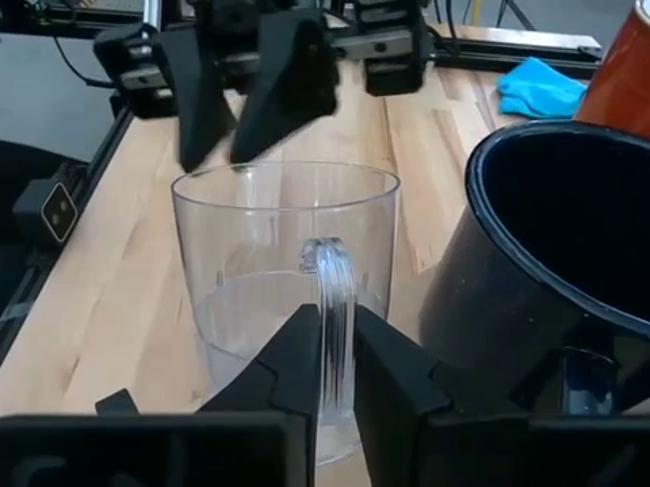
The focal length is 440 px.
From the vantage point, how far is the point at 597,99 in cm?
20.6

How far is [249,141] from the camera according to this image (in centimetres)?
18.7

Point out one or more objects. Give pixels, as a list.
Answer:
- glass [279,292]

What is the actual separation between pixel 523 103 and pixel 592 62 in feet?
0.705

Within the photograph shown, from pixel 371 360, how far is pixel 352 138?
507 millimetres

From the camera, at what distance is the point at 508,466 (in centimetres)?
4.5

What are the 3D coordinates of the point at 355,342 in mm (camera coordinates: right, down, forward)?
(6, 21, 94)

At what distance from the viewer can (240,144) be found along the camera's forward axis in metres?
0.184

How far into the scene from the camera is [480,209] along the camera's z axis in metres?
0.141

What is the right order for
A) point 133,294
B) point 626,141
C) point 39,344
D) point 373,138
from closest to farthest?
point 626,141, point 39,344, point 133,294, point 373,138

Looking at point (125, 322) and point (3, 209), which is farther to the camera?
point (3, 209)

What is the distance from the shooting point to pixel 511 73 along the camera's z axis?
27.68 inches

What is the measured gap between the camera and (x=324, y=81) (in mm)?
225

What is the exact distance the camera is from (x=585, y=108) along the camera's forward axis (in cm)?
21.5

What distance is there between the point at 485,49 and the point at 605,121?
2.107 ft

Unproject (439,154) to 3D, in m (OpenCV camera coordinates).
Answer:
(0.142, -0.111, 0.561)

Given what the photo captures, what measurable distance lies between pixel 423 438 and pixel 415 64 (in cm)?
21.0

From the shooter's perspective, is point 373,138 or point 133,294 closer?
point 133,294
